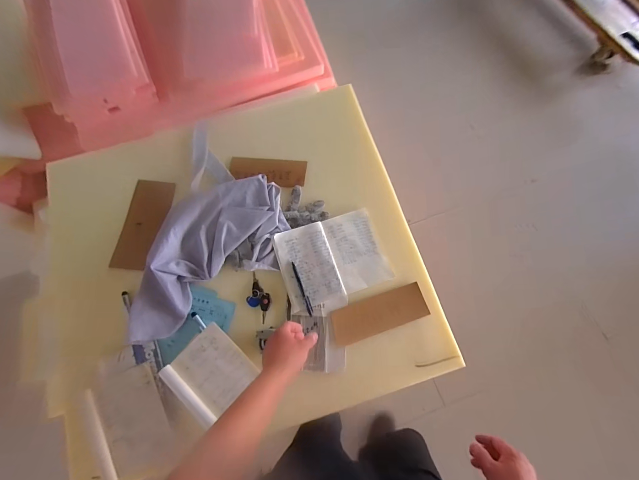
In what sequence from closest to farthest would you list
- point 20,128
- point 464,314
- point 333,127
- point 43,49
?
point 333,127
point 43,49
point 20,128
point 464,314

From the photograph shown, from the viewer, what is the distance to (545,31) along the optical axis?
1.81 m

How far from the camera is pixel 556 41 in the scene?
1.78 m

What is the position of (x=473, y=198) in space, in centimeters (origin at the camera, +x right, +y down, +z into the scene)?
(74.6, -20.1, 144.7)

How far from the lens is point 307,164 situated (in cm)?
81.2

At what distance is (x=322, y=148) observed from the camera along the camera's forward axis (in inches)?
32.30

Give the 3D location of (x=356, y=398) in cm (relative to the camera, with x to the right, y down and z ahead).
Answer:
(8.4, 36.0, 67.7)

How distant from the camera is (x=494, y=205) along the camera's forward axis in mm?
1390

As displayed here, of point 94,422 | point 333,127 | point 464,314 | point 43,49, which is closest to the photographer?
point 94,422

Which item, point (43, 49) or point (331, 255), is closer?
point (331, 255)

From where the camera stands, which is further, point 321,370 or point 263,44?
point 263,44

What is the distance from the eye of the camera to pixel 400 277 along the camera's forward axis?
0.73 metres

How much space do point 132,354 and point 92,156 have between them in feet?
2.02

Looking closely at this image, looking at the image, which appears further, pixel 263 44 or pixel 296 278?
pixel 263 44

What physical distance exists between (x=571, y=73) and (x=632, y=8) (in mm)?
456

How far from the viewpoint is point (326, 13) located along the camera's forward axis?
4.239ft

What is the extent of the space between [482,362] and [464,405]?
0.711 ft

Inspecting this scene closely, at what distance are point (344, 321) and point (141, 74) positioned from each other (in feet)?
3.49

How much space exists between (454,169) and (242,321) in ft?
4.20

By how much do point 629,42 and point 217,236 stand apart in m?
2.31

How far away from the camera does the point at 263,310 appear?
0.71m

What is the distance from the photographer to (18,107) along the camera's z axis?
110.0cm

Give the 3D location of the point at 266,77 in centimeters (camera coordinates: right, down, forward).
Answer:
(-19.4, -59.1, 108.4)
